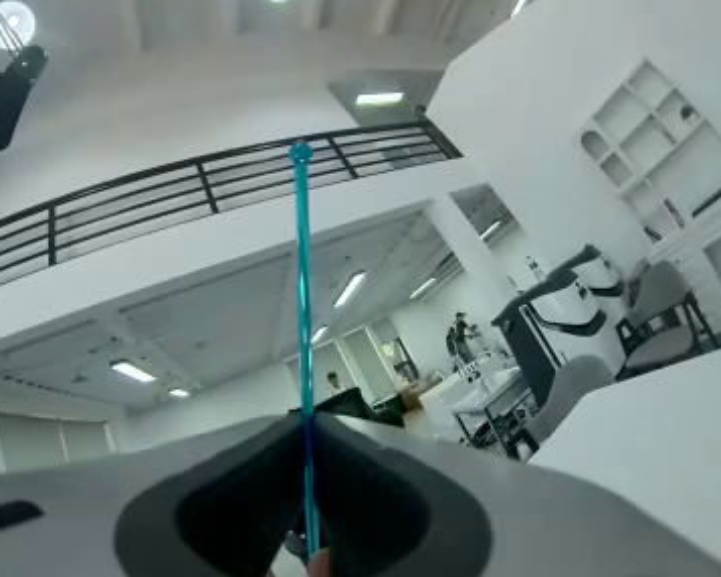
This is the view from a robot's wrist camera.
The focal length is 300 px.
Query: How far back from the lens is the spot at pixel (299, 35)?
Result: 3.93 m
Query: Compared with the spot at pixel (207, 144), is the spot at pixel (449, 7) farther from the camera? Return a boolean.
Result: true
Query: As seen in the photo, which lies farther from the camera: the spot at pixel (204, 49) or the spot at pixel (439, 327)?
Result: the spot at pixel (439, 327)
